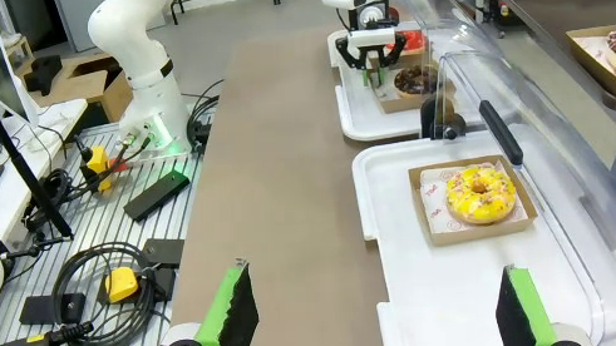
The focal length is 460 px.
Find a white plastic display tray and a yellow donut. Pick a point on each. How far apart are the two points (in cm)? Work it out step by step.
White plastic display tray: at (443, 345), depth ≈ 44.8 cm
Yellow donut: at (482, 194), depth ≈ 57.7 cm
Offset in the image plane ≈ 16.5 cm
Depth offset = 57.7 - 44.8 = 12.9 cm
Distance = √(offset in the image plane² + depth offset²) = √(16.5² + 12.9²) = 20.9 cm
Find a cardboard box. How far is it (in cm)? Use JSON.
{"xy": [503, 228], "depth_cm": 54.9}
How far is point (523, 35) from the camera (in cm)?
296.9
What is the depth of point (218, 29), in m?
3.48
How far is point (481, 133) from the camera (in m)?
0.70
